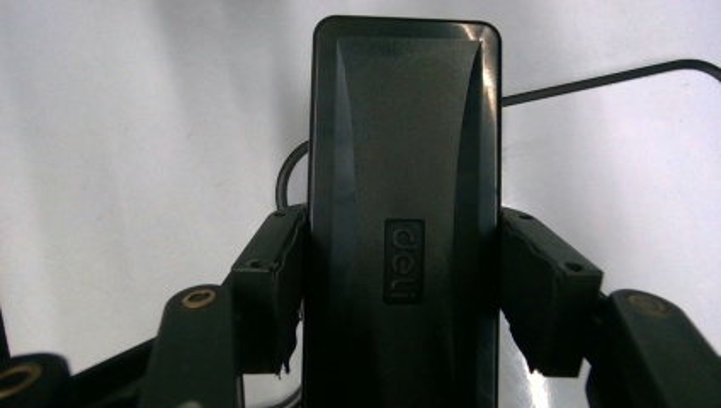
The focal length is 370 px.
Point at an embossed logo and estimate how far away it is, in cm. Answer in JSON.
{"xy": [403, 232], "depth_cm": 7.9}
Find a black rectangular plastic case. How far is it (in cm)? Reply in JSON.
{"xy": [402, 335], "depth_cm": 7.8}
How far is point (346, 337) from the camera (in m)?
0.08
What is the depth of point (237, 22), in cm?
12.5
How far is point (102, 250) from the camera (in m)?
0.12
